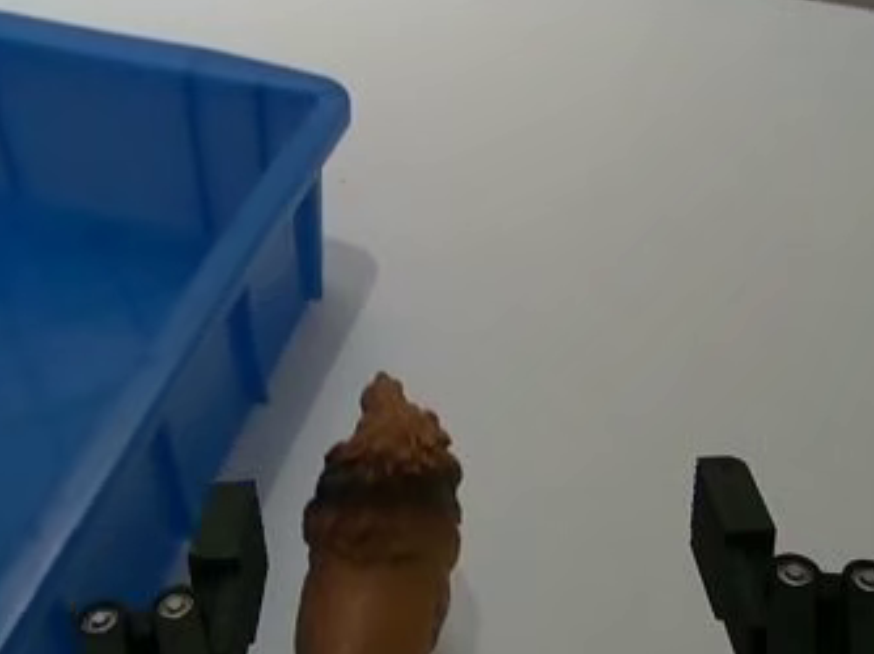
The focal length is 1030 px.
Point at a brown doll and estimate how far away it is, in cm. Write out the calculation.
Location: (375, 561)
Endpoints: (307, 562), (451, 586)
Apparent span = √((451 - 307)² + (586 - 562)²) = 146 px
True span ≈ 3.1 cm
Depth = focal length × true span / apparent span = 1030 × 3.1 / 146 = 21.9 cm
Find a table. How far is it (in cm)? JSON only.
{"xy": [794, 213], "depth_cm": 38.9}
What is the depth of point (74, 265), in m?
0.344
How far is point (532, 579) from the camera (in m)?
0.270
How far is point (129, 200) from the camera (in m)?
0.353
